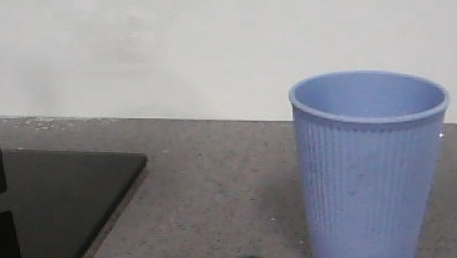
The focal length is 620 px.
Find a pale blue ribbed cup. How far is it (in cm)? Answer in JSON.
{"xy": [367, 126], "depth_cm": 28.5}
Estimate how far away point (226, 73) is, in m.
0.58
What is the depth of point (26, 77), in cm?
60.9
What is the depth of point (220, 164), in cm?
50.6
